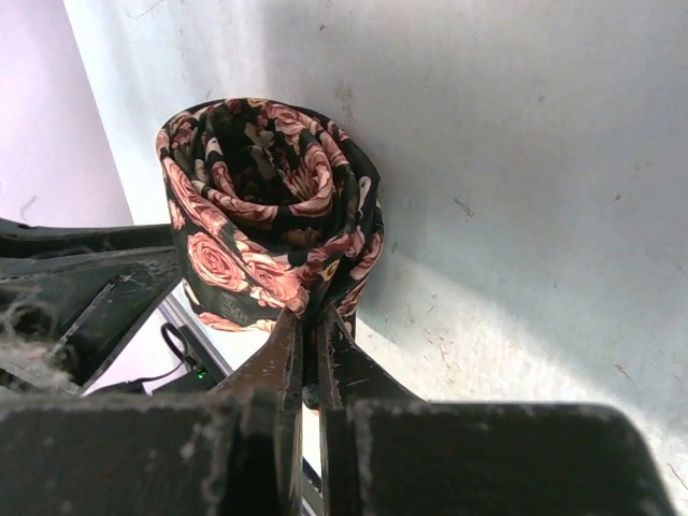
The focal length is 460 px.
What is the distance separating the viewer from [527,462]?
0.104 feet

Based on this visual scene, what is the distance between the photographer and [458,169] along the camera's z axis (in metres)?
0.13

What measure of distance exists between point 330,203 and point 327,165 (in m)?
0.01

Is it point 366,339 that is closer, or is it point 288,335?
point 288,335

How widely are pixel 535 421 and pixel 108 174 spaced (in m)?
0.72

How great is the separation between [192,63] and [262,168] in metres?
0.13

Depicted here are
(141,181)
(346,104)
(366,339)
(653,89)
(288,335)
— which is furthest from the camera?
(141,181)

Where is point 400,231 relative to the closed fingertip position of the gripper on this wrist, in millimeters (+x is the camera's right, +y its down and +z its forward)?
(29, -27, 7)

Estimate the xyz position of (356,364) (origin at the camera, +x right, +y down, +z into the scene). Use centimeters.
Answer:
(0.2, 2.1, 9.3)

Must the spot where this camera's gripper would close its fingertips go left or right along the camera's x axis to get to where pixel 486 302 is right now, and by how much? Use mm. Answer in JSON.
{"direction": "right", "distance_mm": 51}

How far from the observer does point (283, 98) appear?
0.19 m

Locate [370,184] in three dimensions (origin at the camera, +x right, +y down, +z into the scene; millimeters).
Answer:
(7, -22, 137)

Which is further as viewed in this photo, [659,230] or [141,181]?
[141,181]

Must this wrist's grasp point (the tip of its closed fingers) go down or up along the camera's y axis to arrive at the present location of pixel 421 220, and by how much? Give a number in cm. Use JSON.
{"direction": "up", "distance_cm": 3.0}

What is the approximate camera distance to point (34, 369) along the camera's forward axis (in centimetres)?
19.3

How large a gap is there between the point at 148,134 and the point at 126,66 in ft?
0.19

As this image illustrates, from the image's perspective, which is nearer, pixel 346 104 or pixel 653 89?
pixel 653 89

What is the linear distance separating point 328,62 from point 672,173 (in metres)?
0.11

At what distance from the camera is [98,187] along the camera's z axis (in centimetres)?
64.0

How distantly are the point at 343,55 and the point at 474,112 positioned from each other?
5.4 centimetres

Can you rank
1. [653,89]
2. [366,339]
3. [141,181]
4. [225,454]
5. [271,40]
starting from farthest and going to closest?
[141,181] > [366,339] > [271,40] > [653,89] > [225,454]

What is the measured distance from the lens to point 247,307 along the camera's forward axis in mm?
138

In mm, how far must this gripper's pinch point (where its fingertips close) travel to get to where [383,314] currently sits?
44

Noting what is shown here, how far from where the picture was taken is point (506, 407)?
3.4 centimetres

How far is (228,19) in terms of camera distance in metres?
0.20

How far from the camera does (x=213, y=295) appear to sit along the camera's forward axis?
0.479 ft

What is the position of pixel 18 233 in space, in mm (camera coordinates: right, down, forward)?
(-161, -12, 217)
